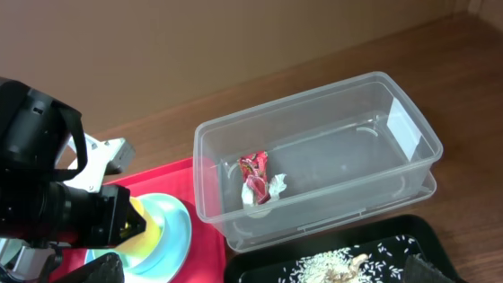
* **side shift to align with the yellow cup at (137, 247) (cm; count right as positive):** -17.2
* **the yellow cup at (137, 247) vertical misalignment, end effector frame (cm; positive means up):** -20.2
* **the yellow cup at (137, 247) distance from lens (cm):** 39.7
